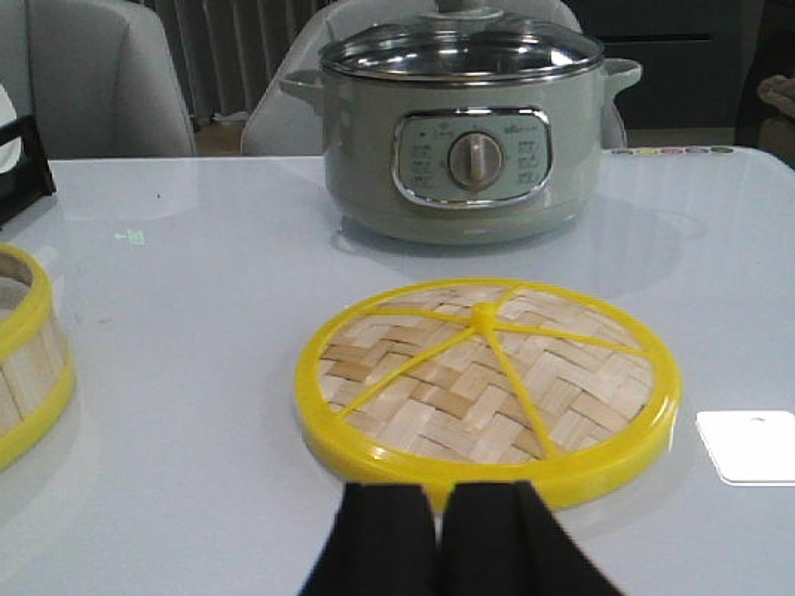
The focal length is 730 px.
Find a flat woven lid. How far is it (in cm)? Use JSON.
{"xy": [488, 384], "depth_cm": 38.6}
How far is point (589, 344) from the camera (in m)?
0.424
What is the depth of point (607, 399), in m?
0.386
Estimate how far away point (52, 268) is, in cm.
60.6
